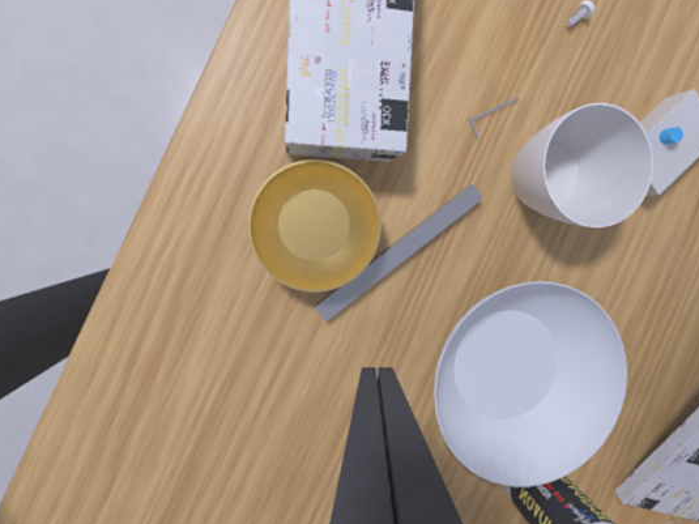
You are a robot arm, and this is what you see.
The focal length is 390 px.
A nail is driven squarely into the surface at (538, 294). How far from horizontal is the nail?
40°

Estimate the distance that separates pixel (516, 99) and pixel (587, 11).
0.101 metres

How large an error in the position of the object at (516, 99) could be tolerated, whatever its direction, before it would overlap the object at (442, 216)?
0.042 metres

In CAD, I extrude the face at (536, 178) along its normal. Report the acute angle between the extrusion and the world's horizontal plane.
5°

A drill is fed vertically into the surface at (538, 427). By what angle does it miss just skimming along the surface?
46°

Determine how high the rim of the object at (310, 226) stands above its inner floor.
0.029 metres

